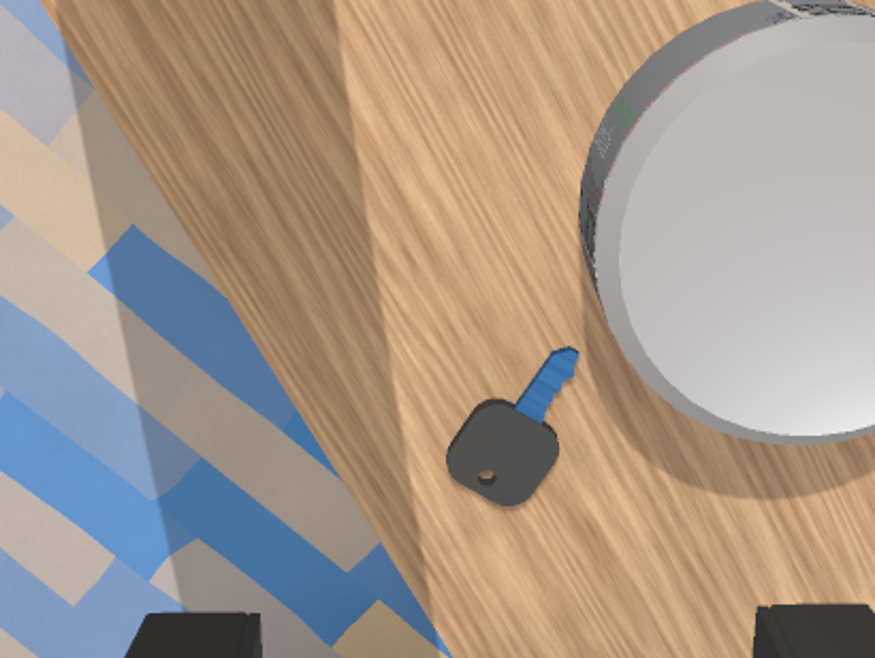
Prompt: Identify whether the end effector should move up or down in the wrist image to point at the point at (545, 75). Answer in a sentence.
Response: Aiming the end effector at the point at (545, 75) requires, in the camera image, a move up.

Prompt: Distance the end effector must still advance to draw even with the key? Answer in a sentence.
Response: Looking down the gripper's axis, the fingertips are behind the key by 6.2 in.

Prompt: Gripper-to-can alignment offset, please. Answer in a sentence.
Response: For a straight-on approach to the can, shift the end effector 2.6 in right and 0.4 in up.

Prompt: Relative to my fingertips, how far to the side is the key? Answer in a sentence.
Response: The off-center distance of the key from the gripper centerline is 0.5 in right.

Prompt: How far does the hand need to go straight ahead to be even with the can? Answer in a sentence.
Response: The approach depth from the fingertips to the can is about 4.9 in.

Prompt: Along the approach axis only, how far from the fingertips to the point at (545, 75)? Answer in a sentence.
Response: Only counting the approach direction, the point at (545, 75) is forward of the fingertip plane by 6.3 in.

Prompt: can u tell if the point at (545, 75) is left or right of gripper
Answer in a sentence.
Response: In the photo, the point at (545, 75) is found to the right of the gripper.

